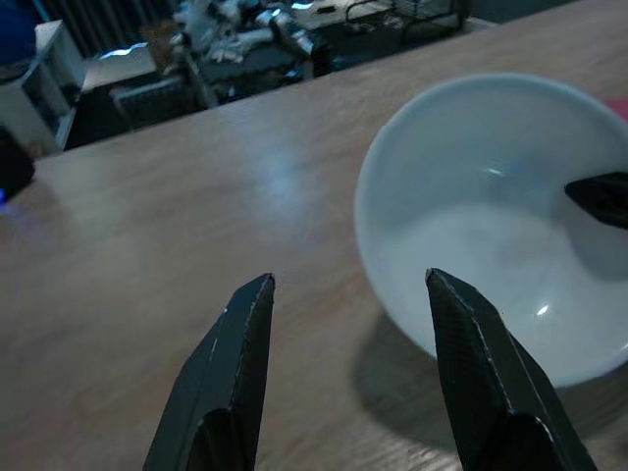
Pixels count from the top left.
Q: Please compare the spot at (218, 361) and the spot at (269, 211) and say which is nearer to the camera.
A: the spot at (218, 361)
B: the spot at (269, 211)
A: A
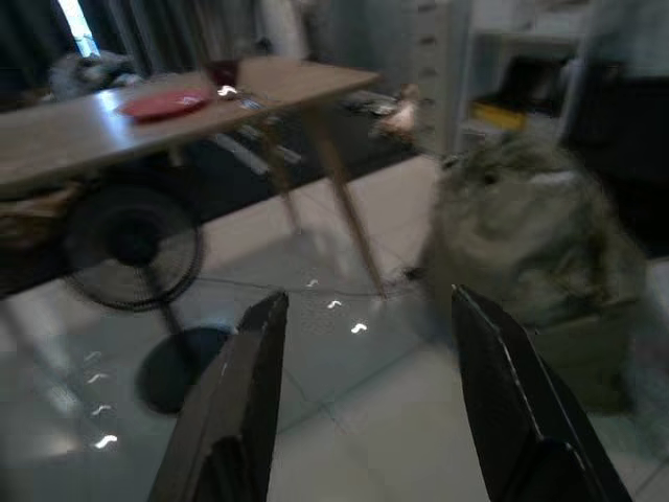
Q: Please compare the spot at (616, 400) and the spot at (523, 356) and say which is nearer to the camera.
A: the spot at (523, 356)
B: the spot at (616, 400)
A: A
